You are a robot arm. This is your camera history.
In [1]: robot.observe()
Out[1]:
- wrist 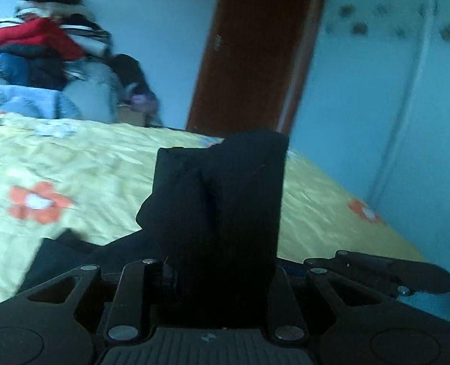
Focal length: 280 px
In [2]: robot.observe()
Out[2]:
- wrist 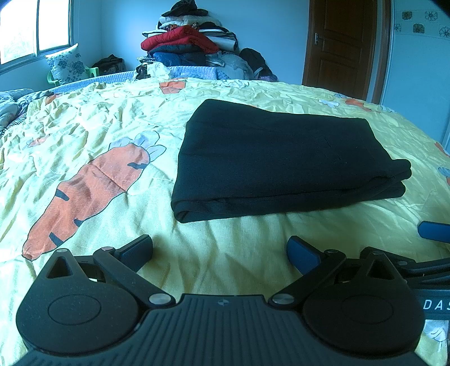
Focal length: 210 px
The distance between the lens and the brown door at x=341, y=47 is 67.7 inches.
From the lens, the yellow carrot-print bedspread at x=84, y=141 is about 10.9 inches away.
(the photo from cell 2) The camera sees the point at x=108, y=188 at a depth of 7.7 inches.
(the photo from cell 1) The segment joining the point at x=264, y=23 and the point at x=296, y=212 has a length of 91.2 inches.
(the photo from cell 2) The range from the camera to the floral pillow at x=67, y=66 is 54.5 inches.
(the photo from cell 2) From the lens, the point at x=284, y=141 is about 8.8 inches away.
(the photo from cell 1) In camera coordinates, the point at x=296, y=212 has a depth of 19.3 inches.
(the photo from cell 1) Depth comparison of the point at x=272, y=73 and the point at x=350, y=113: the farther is the point at x=272, y=73.
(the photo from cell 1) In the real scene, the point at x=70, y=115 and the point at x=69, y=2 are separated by 56.5 inches, point to point.
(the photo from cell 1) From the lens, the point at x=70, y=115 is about 34.4 inches away.
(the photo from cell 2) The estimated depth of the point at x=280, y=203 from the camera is 6.6 inches.
